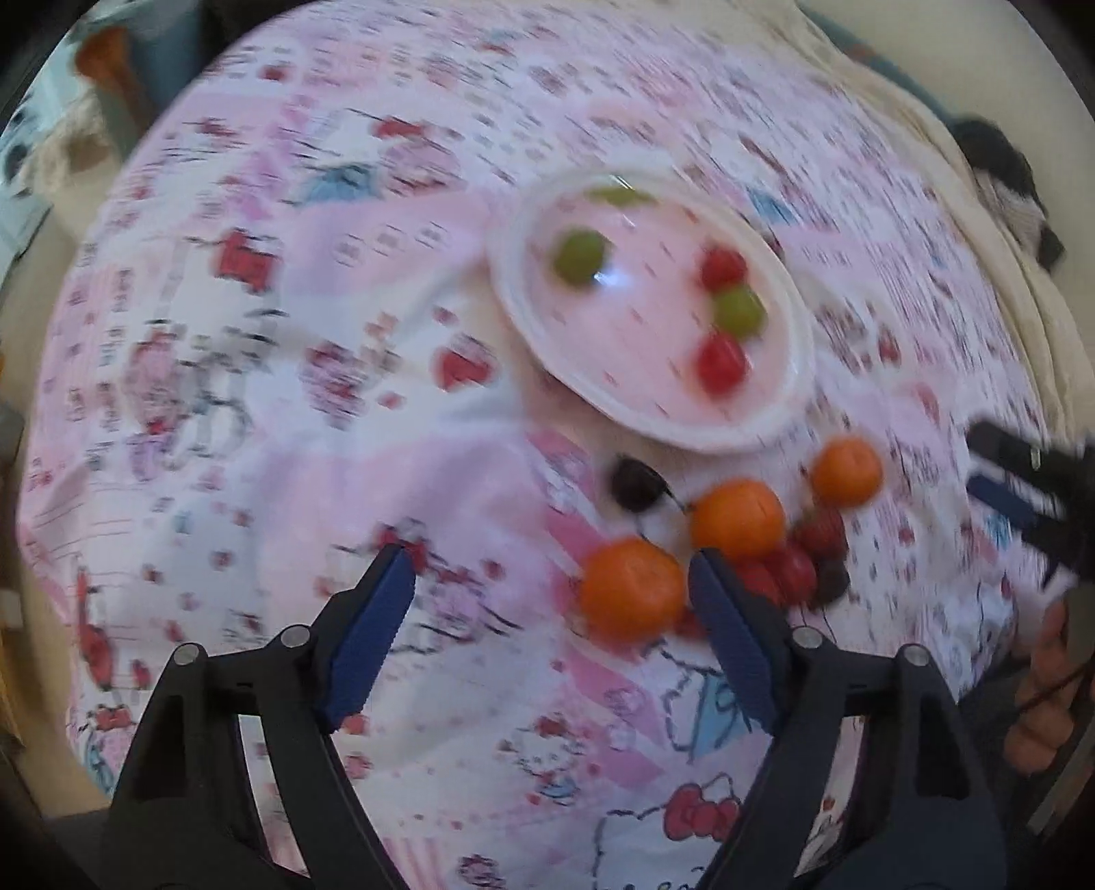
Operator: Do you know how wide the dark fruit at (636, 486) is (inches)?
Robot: 1.0 in
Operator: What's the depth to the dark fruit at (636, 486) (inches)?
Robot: 6.8 in
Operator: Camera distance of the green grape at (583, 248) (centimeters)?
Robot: 20.4 cm
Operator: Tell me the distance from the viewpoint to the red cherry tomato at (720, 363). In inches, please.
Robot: 8.0 in
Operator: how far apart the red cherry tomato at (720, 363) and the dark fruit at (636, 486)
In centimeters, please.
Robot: 8.4 cm
